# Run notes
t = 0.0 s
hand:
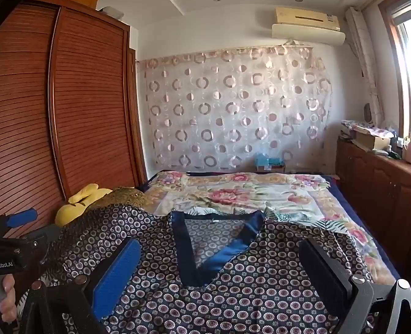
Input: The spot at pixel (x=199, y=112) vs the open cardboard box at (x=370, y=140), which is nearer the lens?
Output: The open cardboard box at (x=370, y=140).
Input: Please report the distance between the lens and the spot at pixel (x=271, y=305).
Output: About 0.20 m.
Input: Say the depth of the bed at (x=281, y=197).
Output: About 1.11 m.
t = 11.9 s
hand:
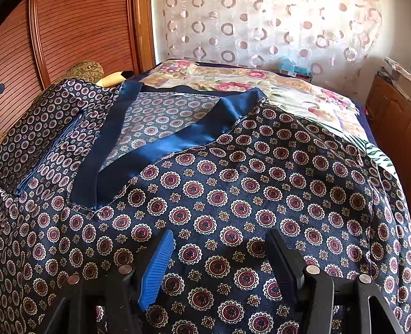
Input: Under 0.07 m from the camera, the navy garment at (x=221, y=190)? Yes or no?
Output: No.
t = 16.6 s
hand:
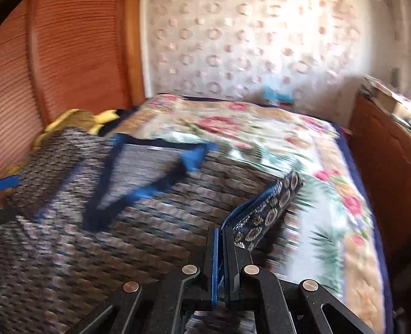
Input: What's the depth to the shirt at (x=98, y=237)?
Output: About 0.23 m.
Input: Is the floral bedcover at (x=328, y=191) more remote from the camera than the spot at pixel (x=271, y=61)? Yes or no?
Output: No.
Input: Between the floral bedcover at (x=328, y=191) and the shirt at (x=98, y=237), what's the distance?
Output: About 0.39 m.
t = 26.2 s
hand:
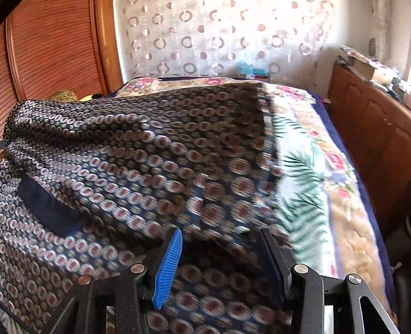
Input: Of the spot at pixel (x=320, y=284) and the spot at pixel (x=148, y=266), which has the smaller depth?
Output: The spot at pixel (x=320, y=284).
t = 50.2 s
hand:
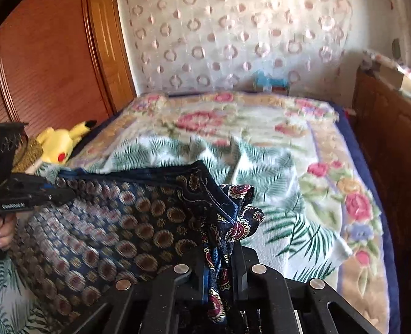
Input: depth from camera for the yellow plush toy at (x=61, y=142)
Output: About 0.68 m.
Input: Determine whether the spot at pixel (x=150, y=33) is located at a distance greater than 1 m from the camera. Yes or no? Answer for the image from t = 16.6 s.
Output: Yes.
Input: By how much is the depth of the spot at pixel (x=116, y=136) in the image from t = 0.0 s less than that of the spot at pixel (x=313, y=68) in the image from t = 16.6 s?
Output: 0.23 m.
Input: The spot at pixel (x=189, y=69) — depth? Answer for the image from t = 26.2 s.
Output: About 1.93 m.
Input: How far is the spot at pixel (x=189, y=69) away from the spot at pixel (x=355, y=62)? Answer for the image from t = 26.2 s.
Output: About 1.69 m.
